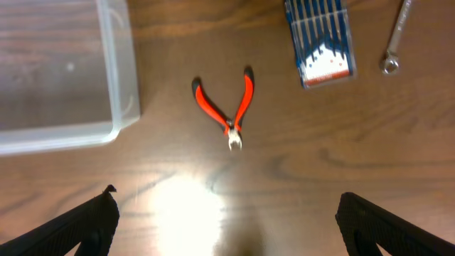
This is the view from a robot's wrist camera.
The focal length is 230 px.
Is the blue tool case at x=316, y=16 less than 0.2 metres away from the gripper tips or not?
No

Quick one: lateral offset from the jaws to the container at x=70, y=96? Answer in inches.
The lateral shift required before the jaws line up with the container at x=70, y=96 is 8.4 inches to the left.

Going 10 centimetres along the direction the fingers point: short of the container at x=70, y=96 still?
Yes

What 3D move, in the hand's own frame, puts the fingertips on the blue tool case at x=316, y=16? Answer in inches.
In the gripper's own frame, the offset from the fingertips to the blue tool case at x=316, y=16 is 4.7 inches to the right, 3.1 inches up and 10.5 inches forward.

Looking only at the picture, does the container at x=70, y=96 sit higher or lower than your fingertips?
The container at x=70, y=96 is higher in the picture.

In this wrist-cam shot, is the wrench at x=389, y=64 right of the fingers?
Yes

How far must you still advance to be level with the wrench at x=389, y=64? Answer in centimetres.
Looking down the gripper's axis, the fingertips are behind the wrench at x=389, y=64 by 25.3 centimetres.

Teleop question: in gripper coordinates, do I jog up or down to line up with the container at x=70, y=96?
For pointing at the container at x=70, y=96, the required vertical shift in gripper coordinates is down.

